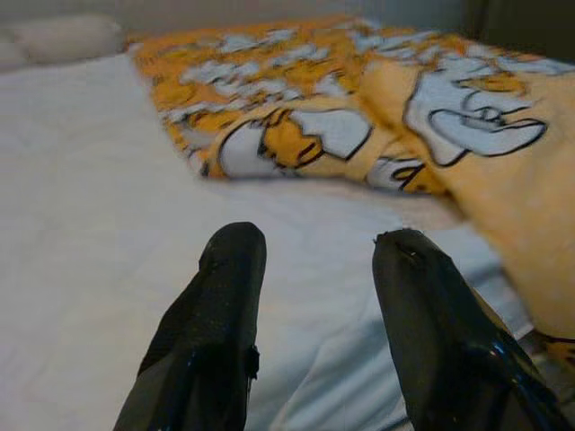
**Question:** Please compare the surface at (163, 182) and the surface at (42, 101) and say which is nearer to the camera.
1. the surface at (42, 101)
2. the surface at (163, 182)
**Answer:** 2.

**Question:** Please compare the surface at (272, 396) and the surface at (539, 157) and say which is nearer to the camera.
1. the surface at (539, 157)
2. the surface at (272, 396)
**Answer:** 2.

**Question:** Please compare the surface at (475, 260) and the surface at (33, 375) and say which is nearer to the camera.
1. the surface at (475, 260)
2. the surface at (33, 375)
**Answer:** 2.

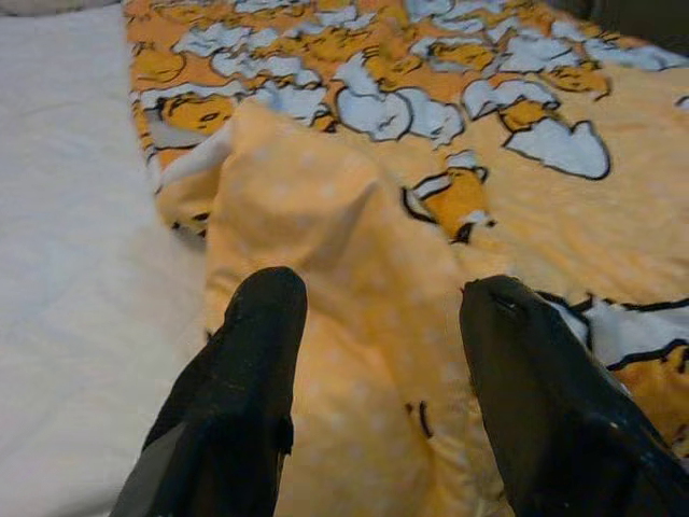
**Question:** Please compare the surface at (56, 25) and the surface at (651, 210) and say which is nearer to the camera.
1. the surface at (651, 210)
2. the surface at (56, 25)
**Answer:** 1.

**Question:** Please compare the surface at (553, 28) and the surface at (658, 73) and say which is nearer to the camera.
1. the surface at (658, 73)
2. the surface at (553, 28)
**Answer:** 1.

**Question:** Please compare the surface at (558, 270) and the surface at (551, 50) and say which is nearer to the camera.
1. the surface at (551, 50)
2. the surface at (558, 270)
**Answer:** 2.

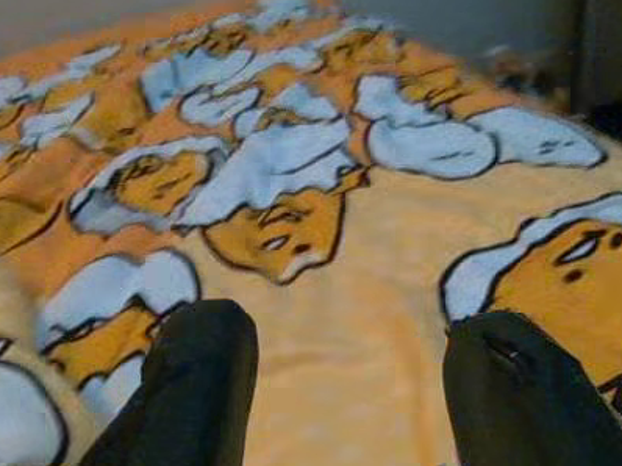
**Question:** Please compare the surface at (308, 55) and the surface at (550, 144) and say which is nearer to the camera.
1. the surface at (308, 55)
2. the surface at (550, 144)
**Answer:** 2.

**Question:** Please compare the surface at (457, 383) and the surface at (110, 174) and say which is nearer to the camera.
1. the surface at (110, 174)
2. the surface at (457, 383)
**Answer:** 2.

